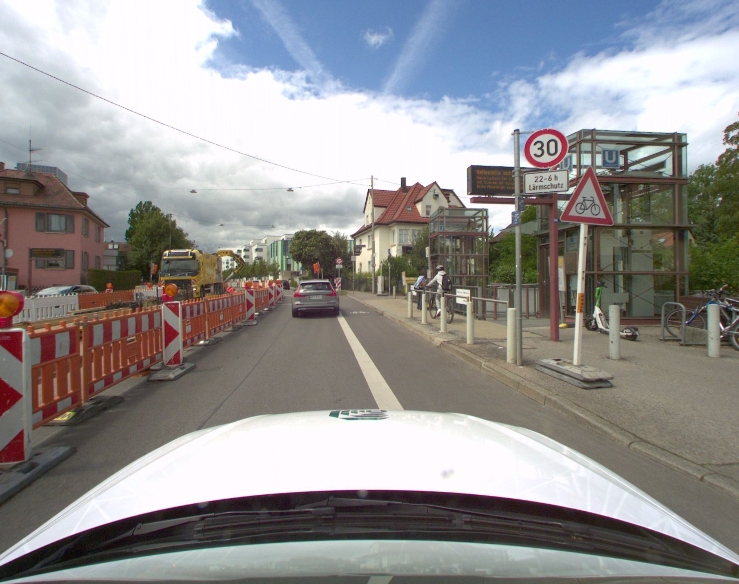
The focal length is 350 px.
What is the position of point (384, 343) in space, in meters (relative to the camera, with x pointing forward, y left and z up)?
(7.86, -0.30, -1.12)

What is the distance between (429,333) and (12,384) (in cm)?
700

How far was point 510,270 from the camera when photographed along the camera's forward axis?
94.4ft

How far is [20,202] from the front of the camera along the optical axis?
25531 mm

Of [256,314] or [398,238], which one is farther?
[398,238]

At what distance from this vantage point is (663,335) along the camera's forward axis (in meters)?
7.73

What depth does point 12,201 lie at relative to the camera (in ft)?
82.9

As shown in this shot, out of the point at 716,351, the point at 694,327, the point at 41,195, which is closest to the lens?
the point at 716,351

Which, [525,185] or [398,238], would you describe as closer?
[525,185]

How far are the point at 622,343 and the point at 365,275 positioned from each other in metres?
32.3

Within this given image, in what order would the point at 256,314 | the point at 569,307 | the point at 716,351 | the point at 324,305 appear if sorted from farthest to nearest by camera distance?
1. the point at 324,305
2. the point at 256,314
3. the point at 569,307
4. the point at 716,351

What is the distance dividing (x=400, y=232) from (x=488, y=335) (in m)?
32.7

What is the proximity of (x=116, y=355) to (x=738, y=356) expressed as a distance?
31.5ft

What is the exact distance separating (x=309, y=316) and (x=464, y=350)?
8.22 meters

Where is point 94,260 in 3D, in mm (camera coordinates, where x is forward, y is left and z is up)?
(32163, 26184, 2971)

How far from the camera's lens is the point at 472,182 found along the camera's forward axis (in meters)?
6.94

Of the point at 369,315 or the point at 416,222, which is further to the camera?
the point at 416,222

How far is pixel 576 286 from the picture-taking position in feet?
30.8

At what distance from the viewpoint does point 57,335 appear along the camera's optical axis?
7.42m

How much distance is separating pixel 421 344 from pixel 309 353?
2368 mm

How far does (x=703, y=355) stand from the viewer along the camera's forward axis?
243 inches

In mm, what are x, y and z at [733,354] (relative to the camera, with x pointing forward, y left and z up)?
(6257, -6077, -1022)

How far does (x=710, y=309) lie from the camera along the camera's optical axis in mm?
6183
